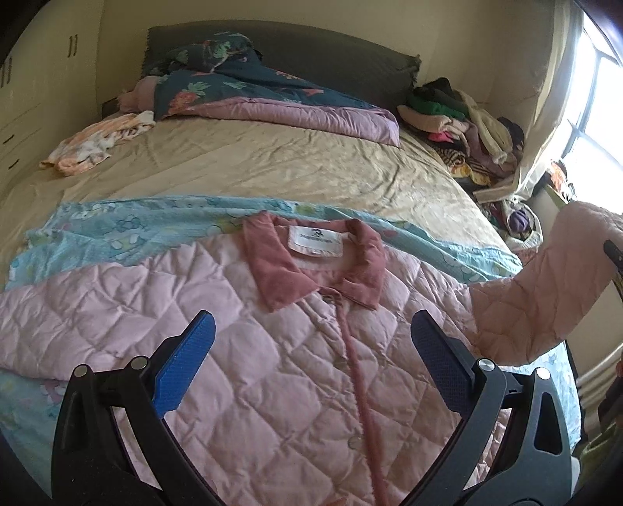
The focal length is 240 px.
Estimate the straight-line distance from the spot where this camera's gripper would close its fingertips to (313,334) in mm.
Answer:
168

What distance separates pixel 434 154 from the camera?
1.293 m

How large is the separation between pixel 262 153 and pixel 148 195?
1.220 feet

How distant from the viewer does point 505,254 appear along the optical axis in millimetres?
573

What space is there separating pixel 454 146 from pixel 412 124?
351mm

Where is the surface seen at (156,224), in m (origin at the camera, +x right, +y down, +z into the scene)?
(-0.276, -0.042, 0.362)

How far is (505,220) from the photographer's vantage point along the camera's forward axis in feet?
3.784

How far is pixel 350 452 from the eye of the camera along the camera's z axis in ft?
0.577

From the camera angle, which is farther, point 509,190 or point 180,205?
point 509,190

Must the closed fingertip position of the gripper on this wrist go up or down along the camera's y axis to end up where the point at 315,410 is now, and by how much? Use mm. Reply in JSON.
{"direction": "down", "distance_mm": 136}

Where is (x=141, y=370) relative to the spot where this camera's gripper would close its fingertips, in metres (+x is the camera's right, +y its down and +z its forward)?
(-0.056, 0.006, -0.074)

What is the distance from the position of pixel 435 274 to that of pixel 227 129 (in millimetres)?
856

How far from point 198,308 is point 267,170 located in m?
0.441

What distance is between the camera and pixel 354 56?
4.351 ft

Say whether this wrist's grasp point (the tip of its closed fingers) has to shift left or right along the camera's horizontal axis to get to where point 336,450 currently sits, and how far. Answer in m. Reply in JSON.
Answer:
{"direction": "right", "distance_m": 0.025}

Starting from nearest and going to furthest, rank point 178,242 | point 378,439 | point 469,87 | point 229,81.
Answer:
1. point 378,439
2. point 178,242
3. point 229,81
4. point 469,87

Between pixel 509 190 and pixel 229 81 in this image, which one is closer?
pixel 229 81

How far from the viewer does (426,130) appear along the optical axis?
1314 mm

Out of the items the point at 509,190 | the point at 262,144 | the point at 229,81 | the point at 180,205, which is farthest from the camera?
the point at 509,190

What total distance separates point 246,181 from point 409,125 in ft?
4.862

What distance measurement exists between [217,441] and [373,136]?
3.811 ft

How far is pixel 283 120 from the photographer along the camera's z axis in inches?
36.29

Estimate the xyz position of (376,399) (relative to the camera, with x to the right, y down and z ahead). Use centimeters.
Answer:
(7.5, 17.5, 22.9)

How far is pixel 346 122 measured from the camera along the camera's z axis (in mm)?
971

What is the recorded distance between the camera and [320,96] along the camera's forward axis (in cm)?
98.7

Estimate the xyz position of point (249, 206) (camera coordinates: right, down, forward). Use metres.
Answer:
(-0.117, -0.079, 0.440)

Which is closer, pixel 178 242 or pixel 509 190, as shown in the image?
pixel 178 242
